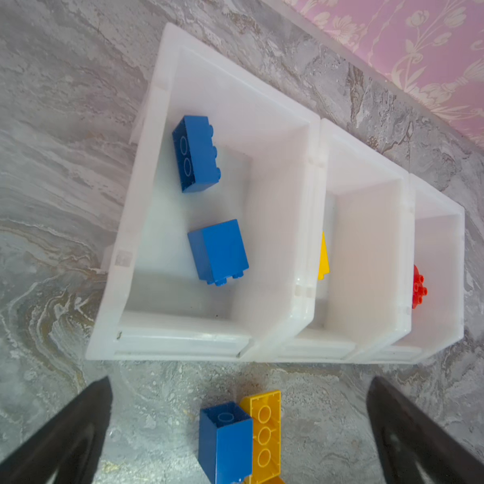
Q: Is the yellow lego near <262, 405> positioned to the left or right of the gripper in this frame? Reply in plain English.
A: Confirmed: right.
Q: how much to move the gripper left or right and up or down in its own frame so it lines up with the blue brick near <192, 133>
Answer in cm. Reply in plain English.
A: Move 3.4 centimeters left and 6.2 centimeters up.
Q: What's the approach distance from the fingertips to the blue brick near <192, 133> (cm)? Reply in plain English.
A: Estimated 14.9 centimeters.
